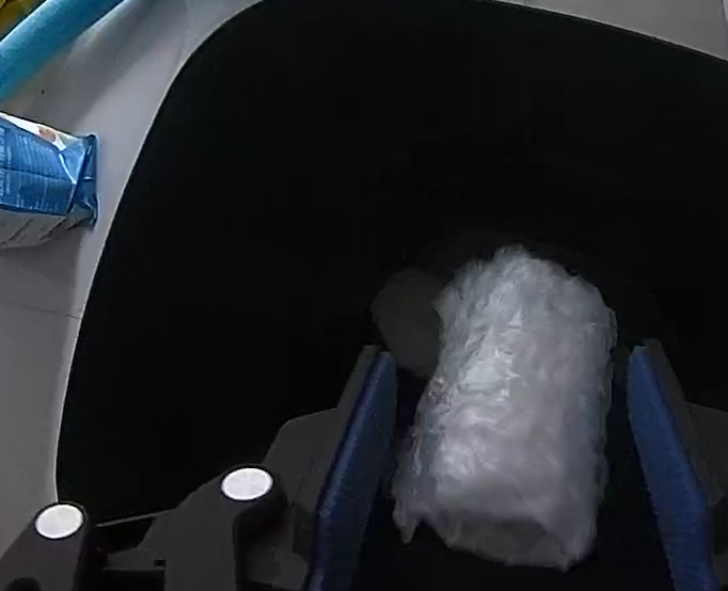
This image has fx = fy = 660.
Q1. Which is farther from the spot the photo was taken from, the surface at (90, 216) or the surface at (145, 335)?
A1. surface at (90, 216)

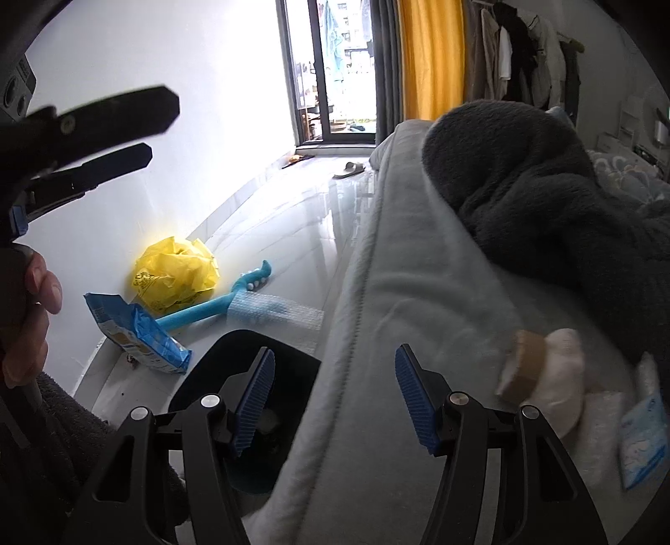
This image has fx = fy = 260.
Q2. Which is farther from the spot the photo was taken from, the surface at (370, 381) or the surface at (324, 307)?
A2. surface at (324, 307)

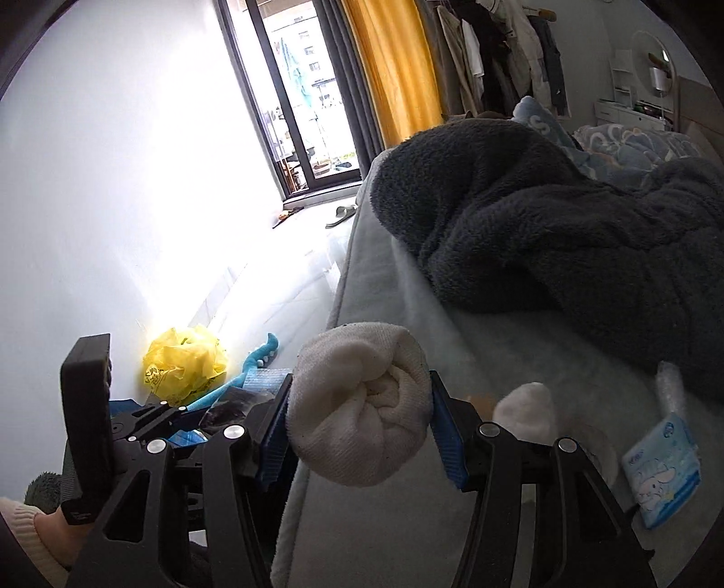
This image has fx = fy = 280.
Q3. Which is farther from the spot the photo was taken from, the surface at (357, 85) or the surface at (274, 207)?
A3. surface at (274, 207)

